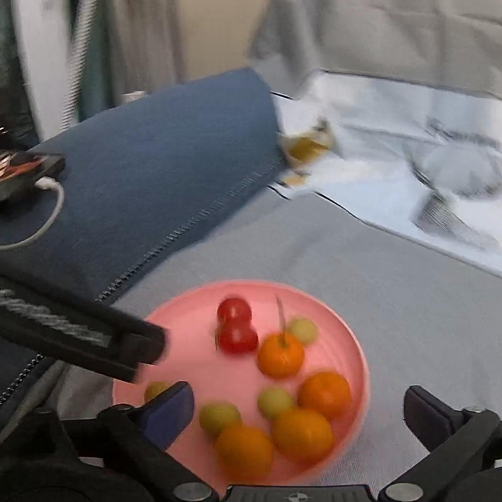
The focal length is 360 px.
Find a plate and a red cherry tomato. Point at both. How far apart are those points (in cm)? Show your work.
Plate: at (215, 375), depth ≈ 28.3 cm
Red cherry tomato: at (234, 308), depth ≈ 30.1 cm
Offset in the image plane ≈ 5.6 cm
Depth offset = 30.1 - 28.3 = 1.8 cm
Distance = √(offset in the image plane² + depth offset²) = √(5.6² + 1.8²) = 5.9 cm
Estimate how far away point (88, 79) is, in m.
0.568
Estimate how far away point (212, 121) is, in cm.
39.1
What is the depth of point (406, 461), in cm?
23.8
